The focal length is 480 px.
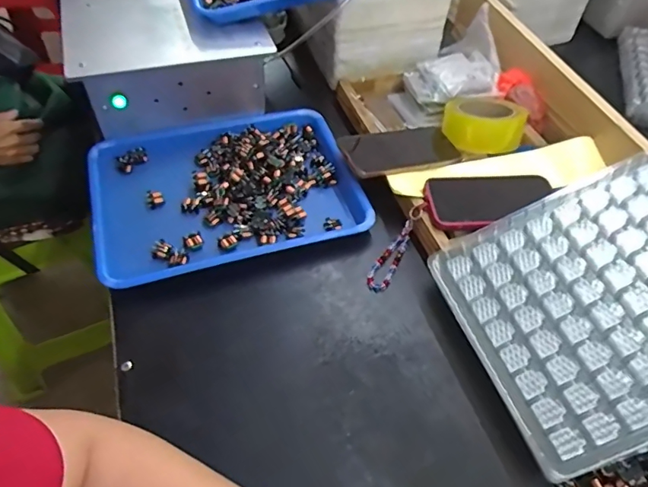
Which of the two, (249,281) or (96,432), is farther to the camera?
(249,281)

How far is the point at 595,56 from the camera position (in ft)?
3.056

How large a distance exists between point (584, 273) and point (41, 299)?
54.21 inches

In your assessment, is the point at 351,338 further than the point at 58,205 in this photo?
No

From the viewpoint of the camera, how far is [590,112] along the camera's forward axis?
0.656 meters

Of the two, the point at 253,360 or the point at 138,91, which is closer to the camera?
the point at 253,360

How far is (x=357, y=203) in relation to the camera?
638mm

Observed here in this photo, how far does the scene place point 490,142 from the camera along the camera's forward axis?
66.9 centimetres

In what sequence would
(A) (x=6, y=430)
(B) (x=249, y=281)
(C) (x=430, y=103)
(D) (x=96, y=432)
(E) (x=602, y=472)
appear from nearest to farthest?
1. (A) (x=6, y=430)
2. (D) (x=96, y=432)
3. (E) (x=602, y=472)
4. (B) (x=249, y=281)
5. (C) (x=430, y=103)

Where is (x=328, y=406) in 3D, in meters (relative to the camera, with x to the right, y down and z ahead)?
(0.004, 0.164, 0.478)

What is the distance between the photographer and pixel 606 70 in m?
0.924

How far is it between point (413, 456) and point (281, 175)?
0.376 metres

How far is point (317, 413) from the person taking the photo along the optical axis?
475 mm

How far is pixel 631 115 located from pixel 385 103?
398mm

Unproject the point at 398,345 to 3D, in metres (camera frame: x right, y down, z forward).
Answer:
(0.083, 0.112, 0.526)

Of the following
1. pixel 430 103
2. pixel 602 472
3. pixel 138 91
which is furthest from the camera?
pixel 430 103

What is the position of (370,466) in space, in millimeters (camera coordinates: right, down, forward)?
(43, 208, 446)

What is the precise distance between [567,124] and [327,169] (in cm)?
35.9

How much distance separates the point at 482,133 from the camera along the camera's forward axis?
673mm

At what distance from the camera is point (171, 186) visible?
639 millimetres

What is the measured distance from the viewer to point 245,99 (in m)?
0.685

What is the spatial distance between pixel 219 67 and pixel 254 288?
300 millimetres

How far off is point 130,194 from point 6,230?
1.240 ft
